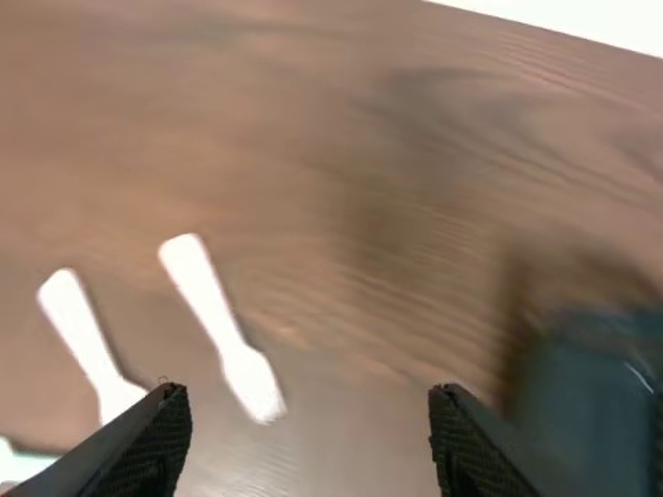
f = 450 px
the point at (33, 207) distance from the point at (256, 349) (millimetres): 231
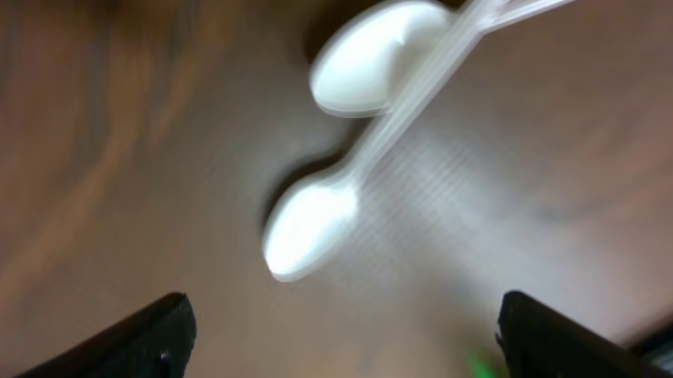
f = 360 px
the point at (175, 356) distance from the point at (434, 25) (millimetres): 141
